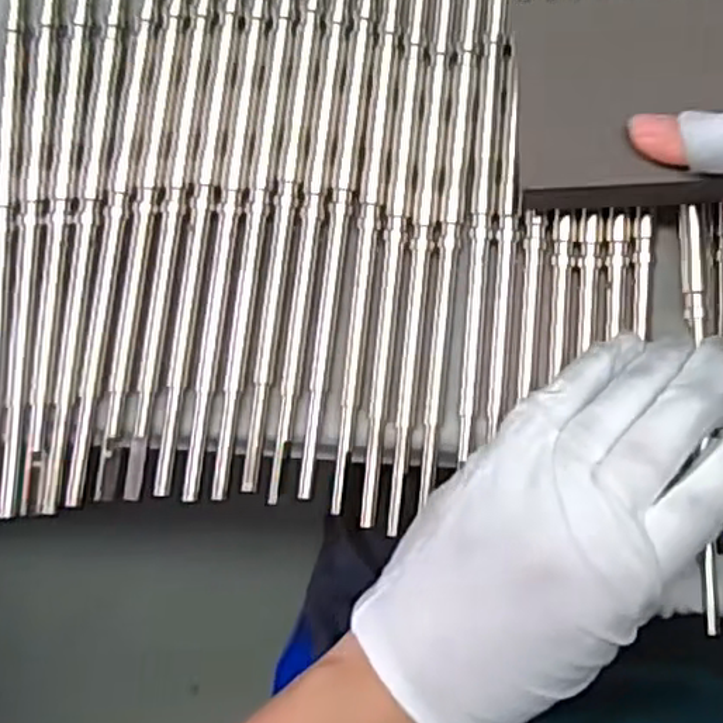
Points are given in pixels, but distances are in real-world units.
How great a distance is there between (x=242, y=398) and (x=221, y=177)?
81mm

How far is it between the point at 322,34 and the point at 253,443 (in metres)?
0.154

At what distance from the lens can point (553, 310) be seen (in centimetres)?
30.7

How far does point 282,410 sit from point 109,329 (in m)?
0.068

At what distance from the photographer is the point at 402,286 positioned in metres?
0.317

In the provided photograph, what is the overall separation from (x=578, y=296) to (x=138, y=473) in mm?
170

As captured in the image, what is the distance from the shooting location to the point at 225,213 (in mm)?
329

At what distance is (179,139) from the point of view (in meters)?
0.332

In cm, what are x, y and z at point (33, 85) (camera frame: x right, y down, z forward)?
(-11.5, -10.3, 34.2)

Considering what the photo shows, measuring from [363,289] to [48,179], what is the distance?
12.1 cm

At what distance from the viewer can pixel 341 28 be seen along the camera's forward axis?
0.324m

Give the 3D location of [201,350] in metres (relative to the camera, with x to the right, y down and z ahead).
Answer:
(-0.054, -0.005, 0.329)

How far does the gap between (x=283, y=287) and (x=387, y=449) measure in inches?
2.78

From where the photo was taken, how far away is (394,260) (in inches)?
12.53

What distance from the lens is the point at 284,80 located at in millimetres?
326

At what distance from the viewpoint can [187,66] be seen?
333 mm

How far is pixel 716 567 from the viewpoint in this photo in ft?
0.866

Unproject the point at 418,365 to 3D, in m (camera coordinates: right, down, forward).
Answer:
(0.023, 0.001, 0.315)
